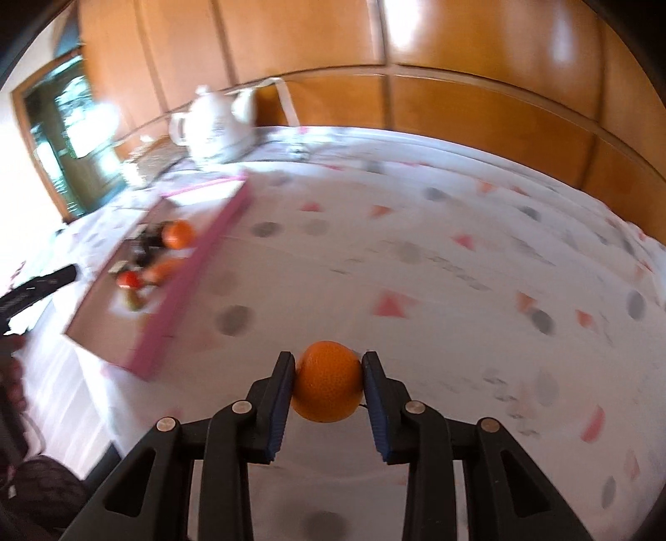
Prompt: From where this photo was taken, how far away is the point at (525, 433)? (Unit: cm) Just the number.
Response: 12.0

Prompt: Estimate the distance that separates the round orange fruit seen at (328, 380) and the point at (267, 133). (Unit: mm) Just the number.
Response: 580

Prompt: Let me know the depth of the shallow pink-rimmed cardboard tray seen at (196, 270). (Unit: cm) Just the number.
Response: 24.6

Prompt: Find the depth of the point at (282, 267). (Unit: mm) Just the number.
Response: 246

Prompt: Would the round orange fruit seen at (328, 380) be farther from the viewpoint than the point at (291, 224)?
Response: no

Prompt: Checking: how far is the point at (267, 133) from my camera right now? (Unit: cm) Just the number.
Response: 50.0

